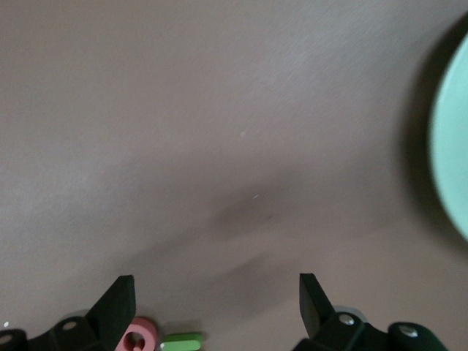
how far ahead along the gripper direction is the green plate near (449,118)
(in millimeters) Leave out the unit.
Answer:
29
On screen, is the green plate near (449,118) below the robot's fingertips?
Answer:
no
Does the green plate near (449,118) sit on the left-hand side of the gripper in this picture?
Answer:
no
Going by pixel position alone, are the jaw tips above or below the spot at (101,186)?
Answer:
below
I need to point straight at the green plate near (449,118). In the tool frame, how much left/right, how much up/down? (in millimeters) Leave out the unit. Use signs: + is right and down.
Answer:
151, -95
